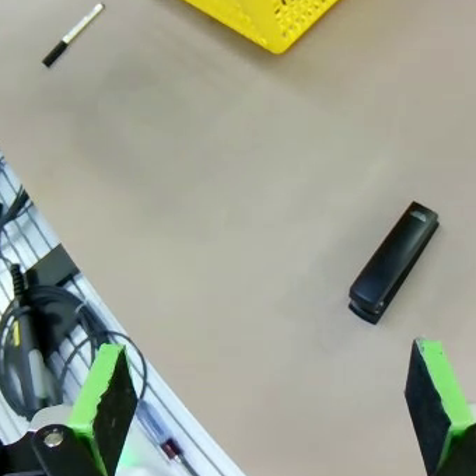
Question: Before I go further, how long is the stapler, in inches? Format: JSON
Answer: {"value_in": 4.7}

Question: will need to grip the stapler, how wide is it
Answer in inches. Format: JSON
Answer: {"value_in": 1.4}

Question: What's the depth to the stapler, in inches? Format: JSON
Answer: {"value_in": 17.3}

